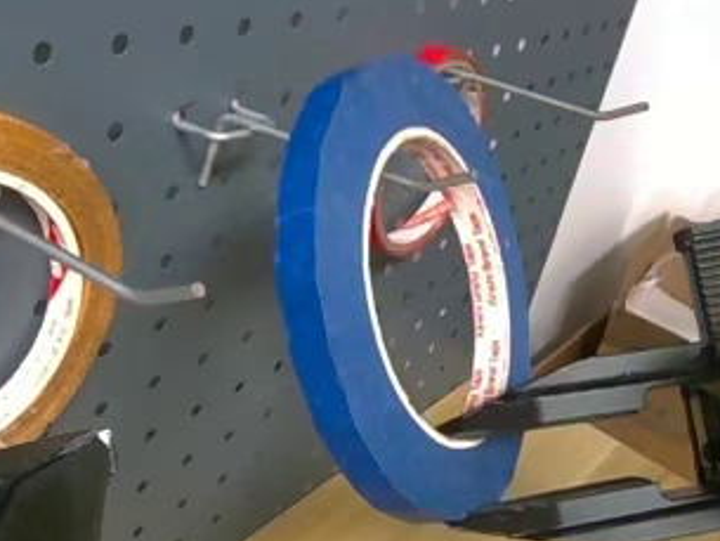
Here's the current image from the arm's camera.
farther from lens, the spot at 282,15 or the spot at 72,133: The spot at 282,15
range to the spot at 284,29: 11.6in
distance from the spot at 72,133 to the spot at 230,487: 7.7in
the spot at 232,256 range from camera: 12.6in
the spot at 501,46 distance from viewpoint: 16.3in
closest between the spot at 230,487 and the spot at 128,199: The spot at 128,199
